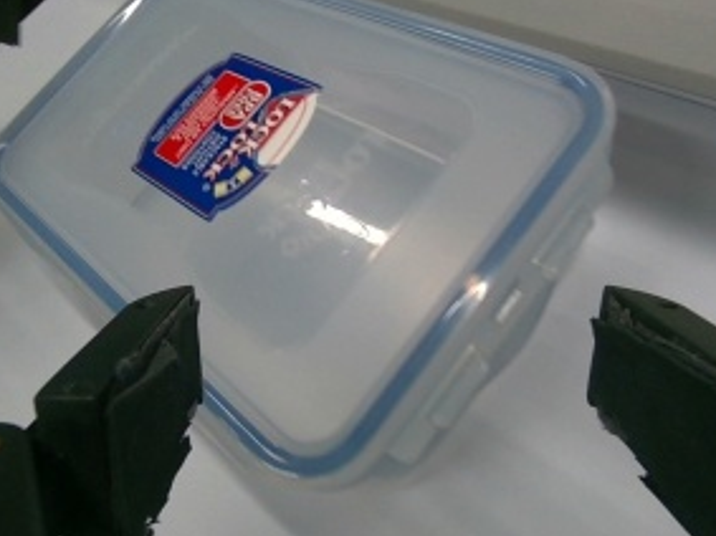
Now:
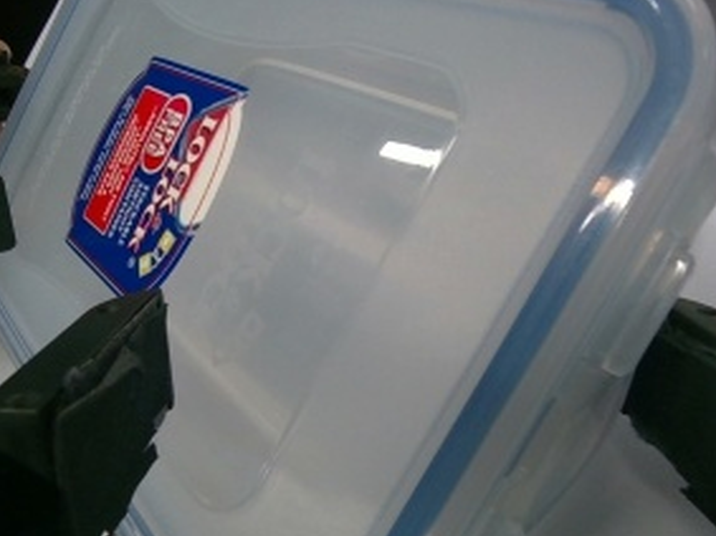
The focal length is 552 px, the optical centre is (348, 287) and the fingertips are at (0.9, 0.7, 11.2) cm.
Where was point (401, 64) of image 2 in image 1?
[433, 92]
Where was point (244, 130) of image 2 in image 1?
[313, 112]
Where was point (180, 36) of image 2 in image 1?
[259, 43]
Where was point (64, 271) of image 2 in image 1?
[130, 193]
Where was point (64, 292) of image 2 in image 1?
[124, 207]
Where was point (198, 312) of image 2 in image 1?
[271, 222]
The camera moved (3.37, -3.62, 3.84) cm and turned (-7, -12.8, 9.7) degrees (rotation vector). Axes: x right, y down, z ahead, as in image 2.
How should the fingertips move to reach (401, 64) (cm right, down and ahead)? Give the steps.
Match in image 1: (433, 92)
Lens distortion: small
Corrected for the turn = (433, 92) rotated by (7, 12.8, -9.7) degrees = (529, -26)
Disparity in x = 529 - 401 = 128 px
Pixels from centre = 529 - 348 = 181 px
Depth = (focal length · move right - pixels from centre · move ahead) / disparity = (552 · 3.37 - 181 · 3.84) / 128 = (1860.24 - 695.04) / 128 = 1165.2 / 128 = 9.1 cm
Right of the camera = (x - centre x) · depth / focal length = (401 - 348) · 9.1 / 552 = 0.9 cm
Down from the camera = (y - centre y) · depth / focal length = (64 - 287) · 9.1 / 552 = -3.7 cm
Offset = (right, down, depth) - fingertips = (0.9, -3.7, 9.1) - (0.9, 0.7, 11.2) = (0.0, -4.4, -2.1) cm
Would closing now pinch that exact spot? no
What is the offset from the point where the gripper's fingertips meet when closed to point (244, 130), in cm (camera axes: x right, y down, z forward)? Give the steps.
Match in image 1: (313, 112)
Lens distortion: small
Corrected for the turn = (313, 112) rotated by (7, 12.8, -9.7) degrees = (401, 32)
Disparity in x = 401 - 244 = 157 px
Pixels from centre = 401 - 348 = 53 px
Depth = (focal length · move right - pixels from centre · move ahead) / disparity = (552 · 3.37 - 53 · 3.84) / 157 = (1860.24 - 203.52) / 157 = 1656.72 / 157 = 10.6 cm
Right of the camera = (x - centre x) · depth / focal length = (244 - 348) · 10.6 / 552 = -2.0 cm
Down from the camera = (y - centre y) · depth / focal length = (130 - 287) · 10.6 / 552 = -3.0 cm
Offset = (right, down, depth) - fingertips = (-2.0, -3.0, 10.6) - (0.9, 0.7, 11.2) = (-2.9, -3.7, -0.6) cm
Would closing now pinch that exact spot? no
